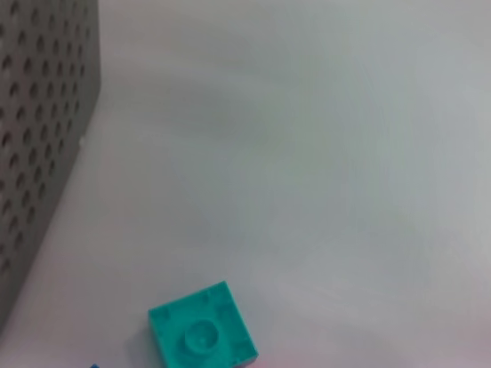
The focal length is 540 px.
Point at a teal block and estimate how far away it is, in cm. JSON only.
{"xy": [204, 333], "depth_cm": 19.9}
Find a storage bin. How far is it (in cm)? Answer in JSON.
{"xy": [41, 92], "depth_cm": 17.2}
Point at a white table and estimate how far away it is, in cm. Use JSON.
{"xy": [337, 138], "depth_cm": 28.0}
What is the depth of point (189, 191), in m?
0.242
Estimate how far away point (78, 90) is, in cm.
21.3
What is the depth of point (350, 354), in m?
0.214
